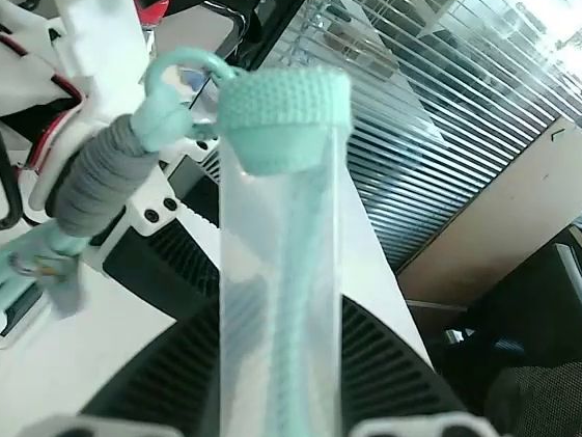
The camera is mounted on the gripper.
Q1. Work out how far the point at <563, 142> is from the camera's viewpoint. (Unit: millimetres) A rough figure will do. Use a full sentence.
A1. In camera coordinates, the point at <563, 142> has a depth of 1151 millimeters.

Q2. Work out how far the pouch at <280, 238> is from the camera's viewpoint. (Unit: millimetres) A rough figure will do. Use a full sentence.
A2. In camera coordinates, the pouch at <280, 238> has a depth of 99 millimeters.

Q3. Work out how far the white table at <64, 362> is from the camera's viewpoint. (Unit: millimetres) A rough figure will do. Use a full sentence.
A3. In camera coordinates, the white table at <64, 362> has a depth of 364 millimeters.

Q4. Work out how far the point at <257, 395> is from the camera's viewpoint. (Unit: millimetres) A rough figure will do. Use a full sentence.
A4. In camera coordinates, the point at <257, 395> has a depth of 100 millimeters.

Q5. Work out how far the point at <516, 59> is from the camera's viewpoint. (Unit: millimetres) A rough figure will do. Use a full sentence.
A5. In camera coordinates, the point at <516, 59> has a depth of 1024 millimeters.

